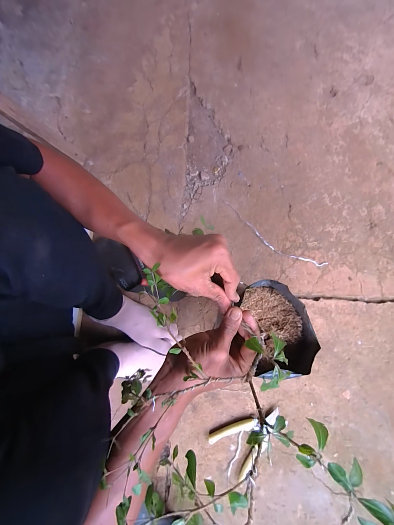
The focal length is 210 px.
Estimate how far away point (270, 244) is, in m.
0.55
